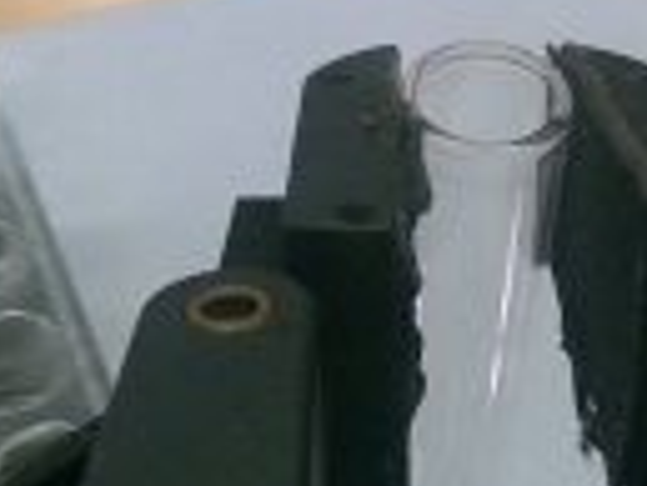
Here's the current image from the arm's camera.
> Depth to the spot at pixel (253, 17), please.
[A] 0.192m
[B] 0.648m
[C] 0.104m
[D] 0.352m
[D] 0.352m
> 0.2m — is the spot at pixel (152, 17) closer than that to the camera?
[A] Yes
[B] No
[B] No
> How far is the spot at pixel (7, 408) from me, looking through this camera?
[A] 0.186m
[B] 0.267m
[A] 0.186m
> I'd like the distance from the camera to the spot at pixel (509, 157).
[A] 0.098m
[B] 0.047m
[A] 0.098m
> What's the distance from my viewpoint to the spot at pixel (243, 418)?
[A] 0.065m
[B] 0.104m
[A] 0.065m
